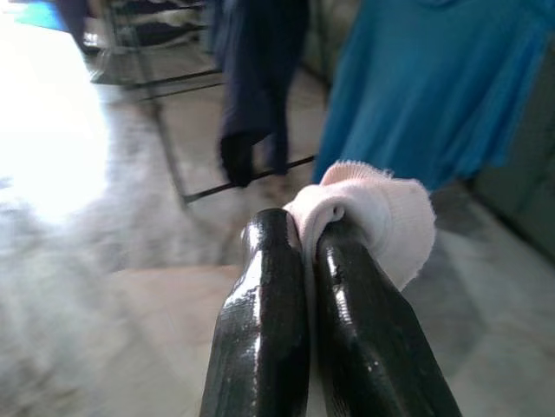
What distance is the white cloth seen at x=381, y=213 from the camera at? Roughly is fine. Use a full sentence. The camera's distance to the white cloth seen at x=381, y=213 comes out to 91 millimeters.
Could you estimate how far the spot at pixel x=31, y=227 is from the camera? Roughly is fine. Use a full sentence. The image puts the spot at pixel x=31, y=227 at a depth of 928 millimeters.
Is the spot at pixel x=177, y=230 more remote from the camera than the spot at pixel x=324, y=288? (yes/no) yes
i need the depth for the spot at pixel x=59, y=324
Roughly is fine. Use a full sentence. The range from the camera to the spot at pixel x=59, y=324 is 778 millimeters.
